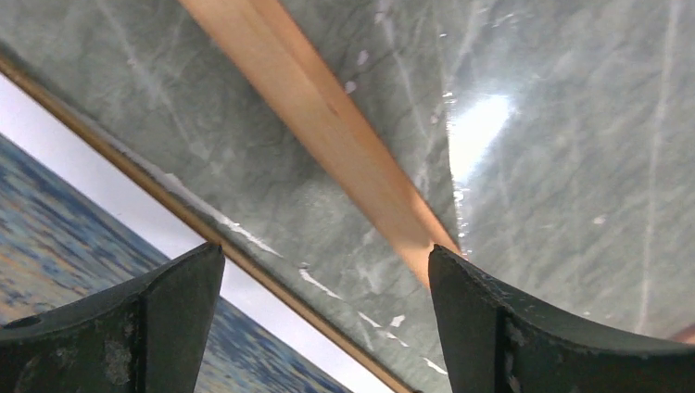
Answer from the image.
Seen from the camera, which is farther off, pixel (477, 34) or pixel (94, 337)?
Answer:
pixel (477, 34)
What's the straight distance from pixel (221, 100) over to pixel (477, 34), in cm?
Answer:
9.2
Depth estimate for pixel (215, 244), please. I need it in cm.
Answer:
14.3
